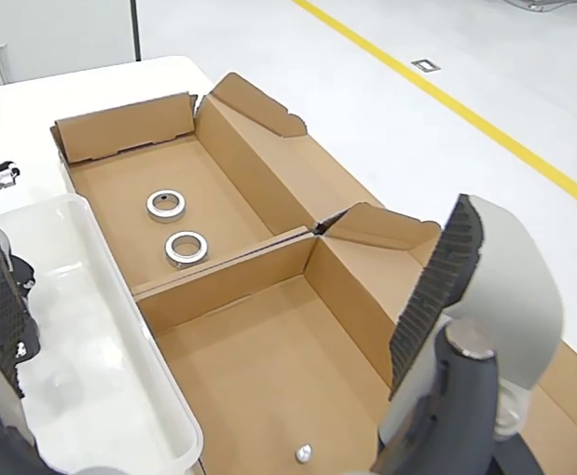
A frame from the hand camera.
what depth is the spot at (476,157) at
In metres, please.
Estimated at 1.943 metres.
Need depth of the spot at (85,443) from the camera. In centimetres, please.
Estimated at 38.6 centimetres.
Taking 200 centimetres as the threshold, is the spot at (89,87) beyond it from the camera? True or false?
False
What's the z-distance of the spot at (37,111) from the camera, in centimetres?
Roughly 69.8 centimetres.
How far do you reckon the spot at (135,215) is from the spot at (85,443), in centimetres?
That's roughly 28.0 centimetres.
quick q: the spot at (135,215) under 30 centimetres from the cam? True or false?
False
